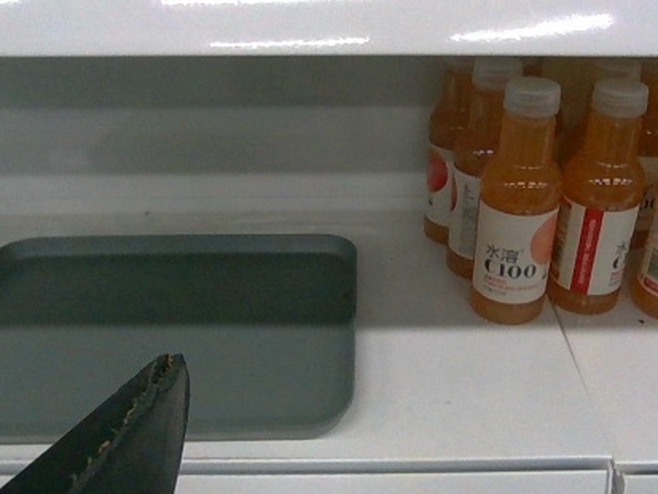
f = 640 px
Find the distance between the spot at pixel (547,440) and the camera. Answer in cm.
41.8 centimetres.
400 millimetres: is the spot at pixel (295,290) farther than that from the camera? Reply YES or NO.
YES.
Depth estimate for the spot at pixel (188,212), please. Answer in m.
0.701 metres.
